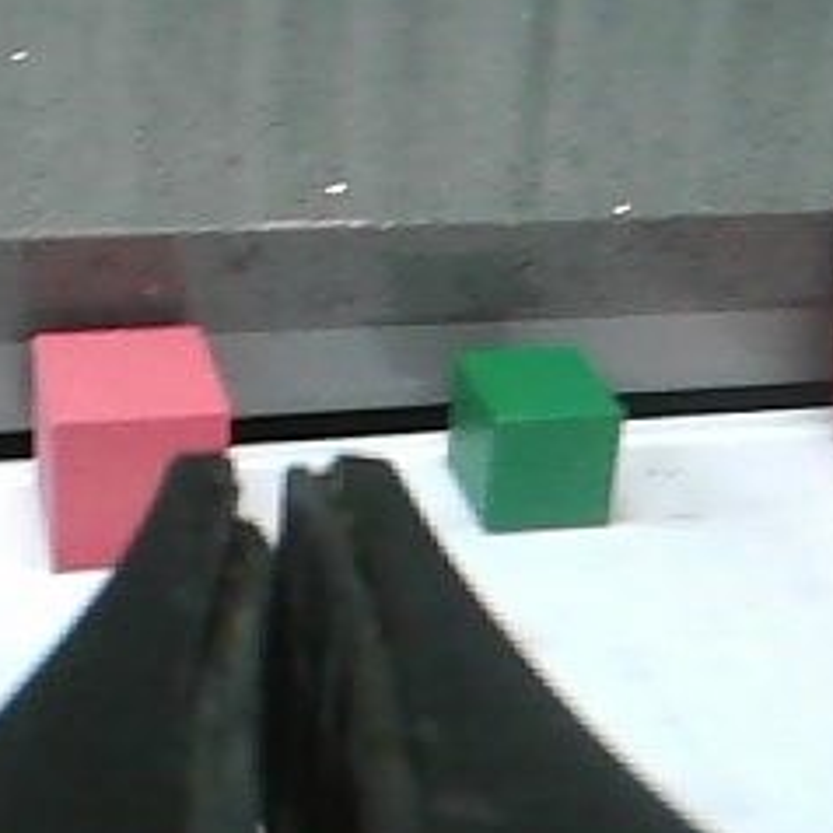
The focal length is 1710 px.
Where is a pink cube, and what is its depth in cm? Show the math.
Location: (131, 404)
Opposite edges: (36, 452), (228, 441)
Apparent size = sqrt((228 - 36)**2 + (452 - 441)**2) = 192 px
Actual size ~ 6.4 cm
Distance = focal length * actual size / apparent size = 1710 * 6.4 / 192 = 57.0 cm
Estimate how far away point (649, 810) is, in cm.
7.6
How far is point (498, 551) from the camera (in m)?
0.603
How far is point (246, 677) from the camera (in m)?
0.096
